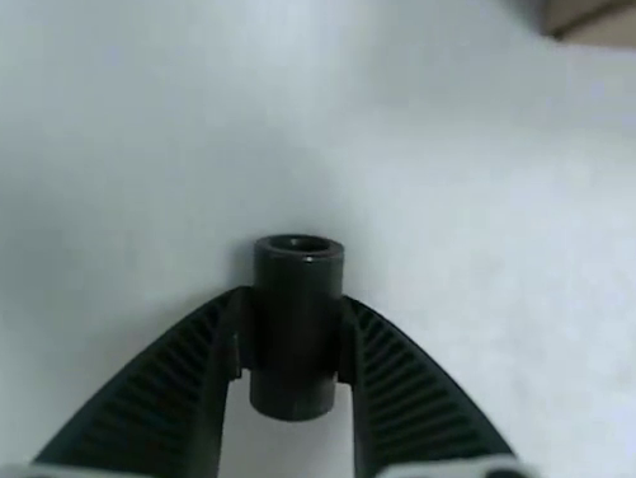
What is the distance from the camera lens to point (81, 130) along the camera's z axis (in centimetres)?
13.2

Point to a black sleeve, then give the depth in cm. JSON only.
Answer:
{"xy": [296, 322], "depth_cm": 12.1}

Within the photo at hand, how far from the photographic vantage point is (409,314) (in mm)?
139

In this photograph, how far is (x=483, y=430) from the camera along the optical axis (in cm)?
9.2

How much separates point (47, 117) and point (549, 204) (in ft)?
0.378

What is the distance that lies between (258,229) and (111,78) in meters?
0.048

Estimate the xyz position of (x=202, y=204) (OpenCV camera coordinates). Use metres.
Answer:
(-0.027, -0.008, 0.134)

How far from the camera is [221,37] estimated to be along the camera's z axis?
4.78 inches

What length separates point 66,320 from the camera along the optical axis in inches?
5.86

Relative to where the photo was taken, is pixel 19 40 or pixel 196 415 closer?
pixel 196 415

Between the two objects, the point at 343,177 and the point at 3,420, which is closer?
the point at 343,177

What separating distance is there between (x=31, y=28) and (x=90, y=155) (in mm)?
30

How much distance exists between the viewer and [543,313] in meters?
0.134

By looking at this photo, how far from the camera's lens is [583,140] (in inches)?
4.76

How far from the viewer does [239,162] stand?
13.0 centimetres

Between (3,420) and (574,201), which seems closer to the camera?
(574,201)

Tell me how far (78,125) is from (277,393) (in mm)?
77

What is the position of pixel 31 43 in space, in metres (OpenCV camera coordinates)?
(-0.065, -0.044, 0.128)
